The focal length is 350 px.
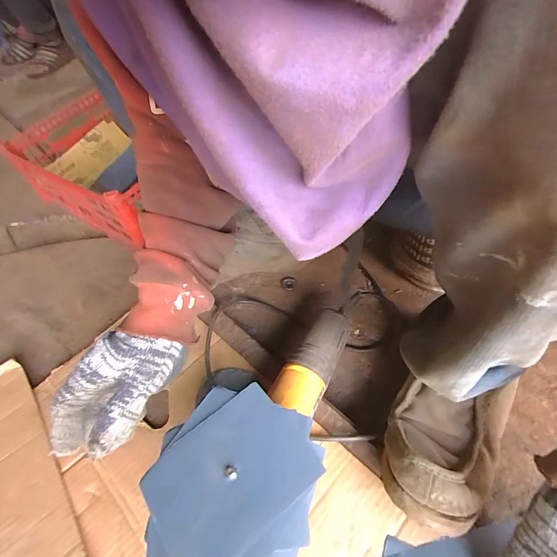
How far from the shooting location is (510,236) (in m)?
0.131

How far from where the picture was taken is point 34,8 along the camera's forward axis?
128.2 cm

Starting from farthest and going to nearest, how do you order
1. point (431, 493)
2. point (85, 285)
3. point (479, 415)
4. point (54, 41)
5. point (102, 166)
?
point (54, 41), point (102, 166), point (85, 285), point (479, 415), point (431, 493)

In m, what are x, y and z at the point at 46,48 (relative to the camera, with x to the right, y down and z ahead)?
(-0.931, -0.928, 1.451)

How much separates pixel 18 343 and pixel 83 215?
0.284m

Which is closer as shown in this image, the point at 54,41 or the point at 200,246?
the point at 200,246

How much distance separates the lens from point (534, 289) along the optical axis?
12.8 centimetres

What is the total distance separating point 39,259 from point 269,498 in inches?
26.31

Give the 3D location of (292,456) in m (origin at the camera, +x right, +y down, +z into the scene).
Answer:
(0.013, 0.166, 0.324)

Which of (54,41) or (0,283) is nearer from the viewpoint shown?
(0,283)

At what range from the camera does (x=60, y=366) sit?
533mm

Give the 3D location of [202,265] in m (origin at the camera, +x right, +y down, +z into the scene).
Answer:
(-0.081, -0.014, 0.377)

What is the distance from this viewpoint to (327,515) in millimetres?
367

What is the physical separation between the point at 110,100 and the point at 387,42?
0.428m

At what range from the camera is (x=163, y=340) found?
0.327 meters

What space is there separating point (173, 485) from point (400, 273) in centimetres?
47.6

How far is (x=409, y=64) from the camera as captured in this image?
0.104 meters

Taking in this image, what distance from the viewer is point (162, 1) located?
0.424 ft

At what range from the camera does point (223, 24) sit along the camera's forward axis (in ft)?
0.396

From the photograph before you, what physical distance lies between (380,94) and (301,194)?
3.26 inches

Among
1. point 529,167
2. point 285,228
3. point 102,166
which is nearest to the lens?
point 529,167

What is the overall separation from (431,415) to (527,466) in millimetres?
145
